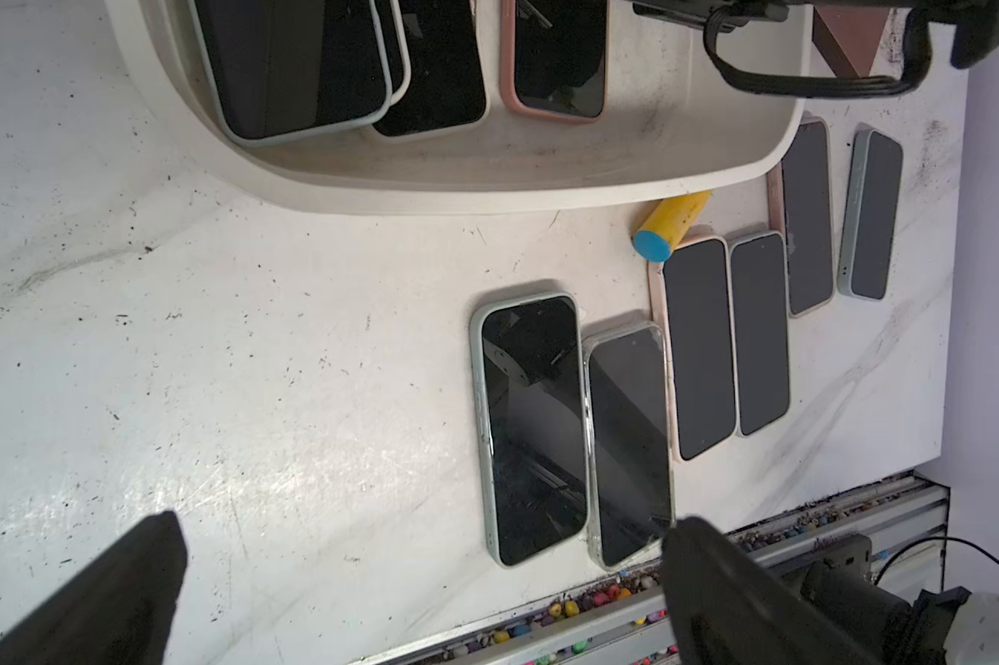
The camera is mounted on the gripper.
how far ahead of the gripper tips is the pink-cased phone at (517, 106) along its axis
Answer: 23.6 cm.
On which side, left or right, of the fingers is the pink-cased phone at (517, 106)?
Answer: Right.
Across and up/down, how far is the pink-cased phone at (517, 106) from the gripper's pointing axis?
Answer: Right 5.2 cm / up 3.2 cm.
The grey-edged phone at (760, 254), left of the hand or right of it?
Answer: Right.
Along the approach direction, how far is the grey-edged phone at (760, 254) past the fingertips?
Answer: 29.9 cm.
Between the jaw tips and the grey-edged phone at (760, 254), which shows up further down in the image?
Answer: The jaw tips.
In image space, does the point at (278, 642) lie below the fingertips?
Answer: Yes.
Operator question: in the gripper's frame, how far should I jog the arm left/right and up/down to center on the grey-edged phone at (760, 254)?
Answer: Right 26.6 cm / down 8.9 cm.
